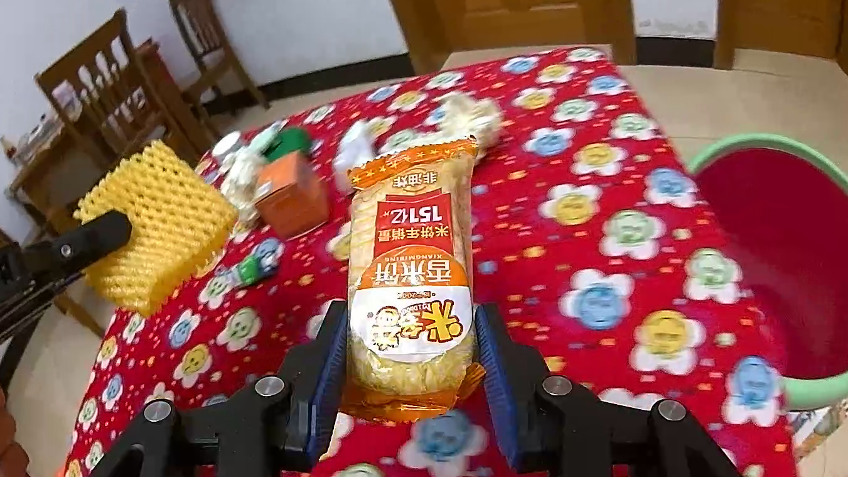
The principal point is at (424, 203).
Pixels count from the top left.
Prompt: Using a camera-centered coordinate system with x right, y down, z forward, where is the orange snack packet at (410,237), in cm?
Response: (-0.2, 0.8, 12.0)

